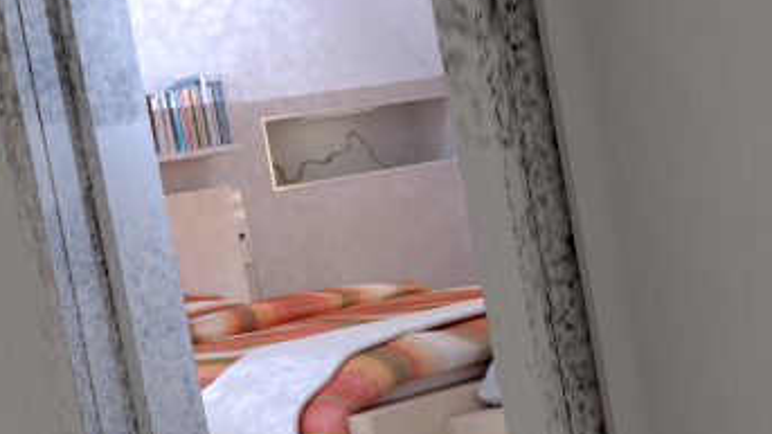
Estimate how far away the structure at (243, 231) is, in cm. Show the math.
Opposite edges: (235, 189), (248, 264)
Physical span ≈ 30.3 cm
Span in pixels = sqrt((248 - 235)^2 + (264 - 189)^2) = 76 px
Focal length ≈ 2000 px
Depth = focal length * physical span / span in pixels = 2000 * 30.3 / 76 = 797.4 cm
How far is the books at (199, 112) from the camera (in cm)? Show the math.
Opposite edges: (193, 76), (206, 146)
Physical span ≈ 27.8 cm
Span in pixels = sqrt((206 - 193)^2 + (146 - 76)^2) = 71 px
Depth = focal length * physical span / span in pixels = 2000 * 27.8 / 71 = 783.1 cm
